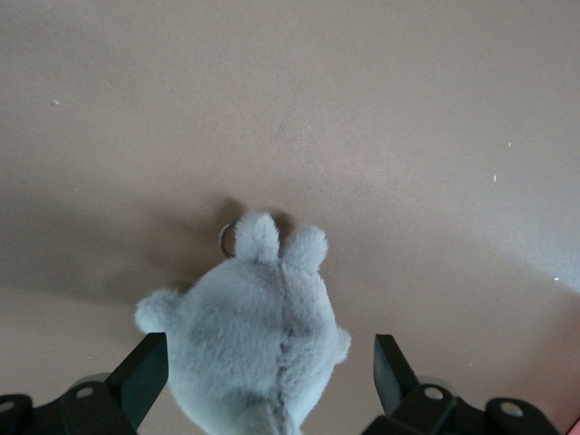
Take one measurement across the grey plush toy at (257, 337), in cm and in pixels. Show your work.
Real size ~ 8.8 cm
Edge pixels: (178, 403), (324, 282)
Apparent size = sqrt((324 - 178)**2 + (403 - 282)**2) = 190 px
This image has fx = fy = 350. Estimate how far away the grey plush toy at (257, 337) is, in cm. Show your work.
Depth = focal length * real size / apparent size = 350 * 8.8 / 190 = 16.2 cm
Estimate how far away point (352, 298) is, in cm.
23.8
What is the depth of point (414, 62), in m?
0.20
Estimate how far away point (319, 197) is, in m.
0.21
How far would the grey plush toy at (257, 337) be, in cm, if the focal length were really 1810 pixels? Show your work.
Depth = focal length * real size / apparent size = 1810 * 8.8 / 190 = 83.8 cm
